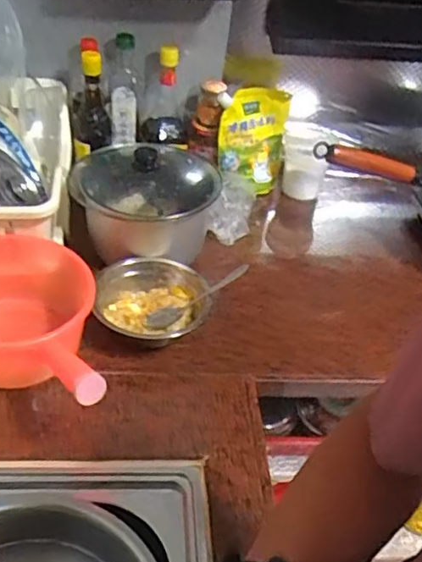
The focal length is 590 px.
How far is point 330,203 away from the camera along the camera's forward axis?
4.178 feet

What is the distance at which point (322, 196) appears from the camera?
1.256 meters

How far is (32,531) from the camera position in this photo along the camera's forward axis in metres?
0.684

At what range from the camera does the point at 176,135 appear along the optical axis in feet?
3.634

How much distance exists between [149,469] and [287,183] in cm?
66.7

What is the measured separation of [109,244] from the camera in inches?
35.59

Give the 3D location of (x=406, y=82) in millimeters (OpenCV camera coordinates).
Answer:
(407, -412, 1287)

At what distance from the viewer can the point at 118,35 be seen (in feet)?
3.367

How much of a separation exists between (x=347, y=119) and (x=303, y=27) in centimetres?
24.2

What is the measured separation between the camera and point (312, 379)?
32.84 inches

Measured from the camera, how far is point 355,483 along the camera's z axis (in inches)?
16.59

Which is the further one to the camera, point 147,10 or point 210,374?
point 147,10

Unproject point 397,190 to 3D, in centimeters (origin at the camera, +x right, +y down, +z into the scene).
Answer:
(39.3, -18.9, 128.7)

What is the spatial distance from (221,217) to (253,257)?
96 mm

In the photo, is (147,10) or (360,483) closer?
(360,483)

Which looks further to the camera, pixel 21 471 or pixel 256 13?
pixel 256 13

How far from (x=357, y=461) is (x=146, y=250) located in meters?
0.566

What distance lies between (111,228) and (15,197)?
0.516 ft

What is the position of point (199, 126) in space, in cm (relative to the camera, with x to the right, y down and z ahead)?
(-2.2, -28.2, 111.0)

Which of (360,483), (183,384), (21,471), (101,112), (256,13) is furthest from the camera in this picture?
(256,13)

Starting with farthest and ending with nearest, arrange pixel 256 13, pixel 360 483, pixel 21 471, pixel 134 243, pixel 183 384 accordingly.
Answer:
pixel 256 13 → pixel 134 243 → pixel 183 384 → pixel 21 471 → pixel 360 483

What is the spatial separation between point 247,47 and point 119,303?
0.582 meters

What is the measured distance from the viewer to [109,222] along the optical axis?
88.2 cm
